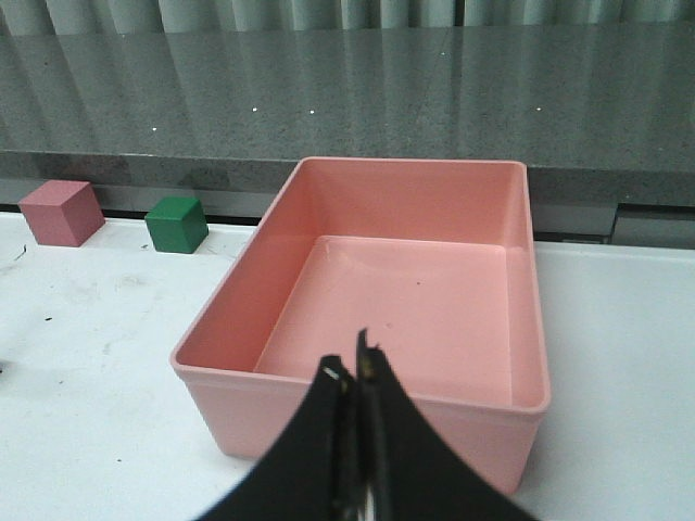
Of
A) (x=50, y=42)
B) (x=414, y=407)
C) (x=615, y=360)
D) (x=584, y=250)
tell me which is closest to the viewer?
(x=414, y=407)

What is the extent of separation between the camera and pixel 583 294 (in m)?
0.525

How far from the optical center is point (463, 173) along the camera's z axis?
21.91 inches

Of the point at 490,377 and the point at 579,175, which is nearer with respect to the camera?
the point at 490,377

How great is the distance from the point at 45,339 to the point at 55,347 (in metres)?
0.022

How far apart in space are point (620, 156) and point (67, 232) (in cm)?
63.5

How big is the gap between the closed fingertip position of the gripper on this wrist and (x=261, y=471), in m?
0.046

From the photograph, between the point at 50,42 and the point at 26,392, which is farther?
the point at 50,42

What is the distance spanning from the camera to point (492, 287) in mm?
539

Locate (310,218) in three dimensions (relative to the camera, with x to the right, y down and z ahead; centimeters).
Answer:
(-3.9, -3.3, 60.6)

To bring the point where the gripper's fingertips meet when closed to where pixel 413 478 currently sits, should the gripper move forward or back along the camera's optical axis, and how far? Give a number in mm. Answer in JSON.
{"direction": "back", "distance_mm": 47}

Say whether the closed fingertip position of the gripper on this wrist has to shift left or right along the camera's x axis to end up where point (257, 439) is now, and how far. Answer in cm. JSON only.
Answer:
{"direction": "left", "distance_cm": 6.4}

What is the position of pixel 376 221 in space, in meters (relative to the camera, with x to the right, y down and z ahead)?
(0.037, -0.030, 0.614)

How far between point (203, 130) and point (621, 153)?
1.638 feet

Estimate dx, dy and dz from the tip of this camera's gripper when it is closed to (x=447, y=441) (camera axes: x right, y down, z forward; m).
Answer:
(0.061, 0.087, 0.215)

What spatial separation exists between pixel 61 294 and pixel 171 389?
0.713 feet

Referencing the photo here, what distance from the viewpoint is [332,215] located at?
62.1 cm

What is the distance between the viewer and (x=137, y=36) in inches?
48.05

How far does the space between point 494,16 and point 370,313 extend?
812 mm

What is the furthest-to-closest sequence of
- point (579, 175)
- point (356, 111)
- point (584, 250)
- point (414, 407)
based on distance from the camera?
1. point (356, 111)
2. point (584, 250)
3. point (579, 175)
4. point (414, 407)

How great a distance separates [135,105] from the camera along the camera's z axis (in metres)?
0.809

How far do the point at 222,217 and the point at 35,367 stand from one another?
277mm

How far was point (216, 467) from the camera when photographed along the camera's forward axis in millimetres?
400

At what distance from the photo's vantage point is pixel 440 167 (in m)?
0.559

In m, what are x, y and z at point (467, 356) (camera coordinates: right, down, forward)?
(0.107, 0.094, 0.465)

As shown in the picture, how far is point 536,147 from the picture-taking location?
1.936ft

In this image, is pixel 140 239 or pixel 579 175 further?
pixel 140 239
